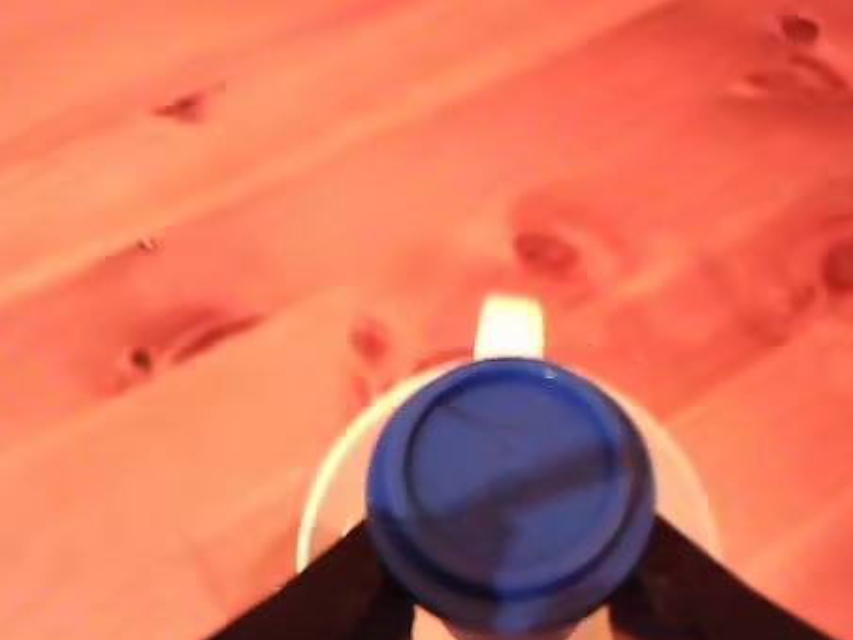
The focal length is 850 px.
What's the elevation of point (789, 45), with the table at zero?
0.000 m.
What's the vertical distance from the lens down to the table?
0.250 m.
